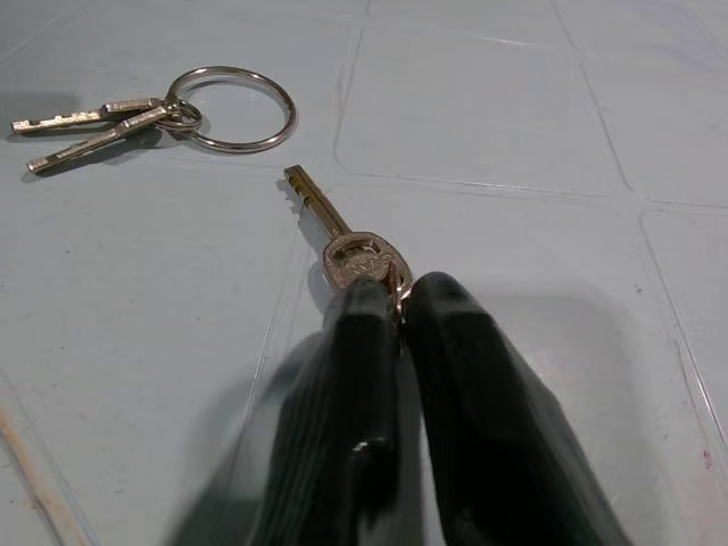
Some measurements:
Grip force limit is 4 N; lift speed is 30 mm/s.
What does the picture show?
A black gripper is at a key on a pale surface, with a ring of two keys nearby.
Point (109, 494) further away than point (289, 198)?
no
The single brass key @ (342, 233) or point (610, 192): which one is nearer the camera?
Should be the single brass key @ (342, 233).
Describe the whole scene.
Two black gripper fingers reach in from the bottom of the view, with a single key at their tips. Further back on the left, two more keys are attached to a metal ring. Everything rests on a pale, whitish surface marked with thin lines.
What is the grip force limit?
The grip force limit is 4 N.
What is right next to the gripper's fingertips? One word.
Key
From this vantage point, how far off is point (180, 80)?
Estimated at 0.156m.
